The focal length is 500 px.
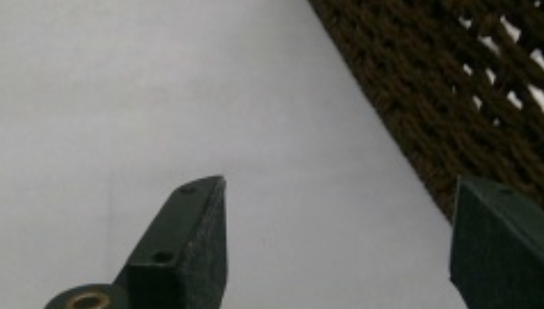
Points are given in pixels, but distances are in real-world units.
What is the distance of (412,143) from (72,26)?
0.625ft

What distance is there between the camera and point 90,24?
0.28 m

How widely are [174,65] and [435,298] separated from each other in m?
0.17

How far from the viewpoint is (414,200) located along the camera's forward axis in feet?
0.74

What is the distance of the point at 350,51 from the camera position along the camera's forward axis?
0.918 ft

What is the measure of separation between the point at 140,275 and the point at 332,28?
250 mm

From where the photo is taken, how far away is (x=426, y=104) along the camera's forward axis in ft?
0.74

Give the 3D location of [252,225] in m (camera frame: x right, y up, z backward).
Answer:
(-0.008, -0.030, -0.206)

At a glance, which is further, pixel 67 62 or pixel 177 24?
pixel 177 24

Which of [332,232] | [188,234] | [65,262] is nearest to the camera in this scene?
[188,234]

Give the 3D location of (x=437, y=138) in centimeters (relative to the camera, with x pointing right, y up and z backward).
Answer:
(7.5, 0.7, -22.2)

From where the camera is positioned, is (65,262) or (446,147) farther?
(446,147)

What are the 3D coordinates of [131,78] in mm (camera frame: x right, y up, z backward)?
(-70, 38, -255)

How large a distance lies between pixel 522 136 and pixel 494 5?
0.169ft

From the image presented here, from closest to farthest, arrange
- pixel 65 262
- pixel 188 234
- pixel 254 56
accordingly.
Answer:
pixel 188 234 → pixel 65 262 → pixel 254 56

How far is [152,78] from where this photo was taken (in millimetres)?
257

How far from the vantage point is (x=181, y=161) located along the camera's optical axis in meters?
0.22

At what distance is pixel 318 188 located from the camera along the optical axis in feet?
0.73

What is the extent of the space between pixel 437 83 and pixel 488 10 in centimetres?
3.6

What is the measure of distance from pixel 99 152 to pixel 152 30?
9.3 centimetres

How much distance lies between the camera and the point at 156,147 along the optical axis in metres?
0.23

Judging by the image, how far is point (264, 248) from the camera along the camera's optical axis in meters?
0.20

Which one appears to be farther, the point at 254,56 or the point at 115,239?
the point at 254,56
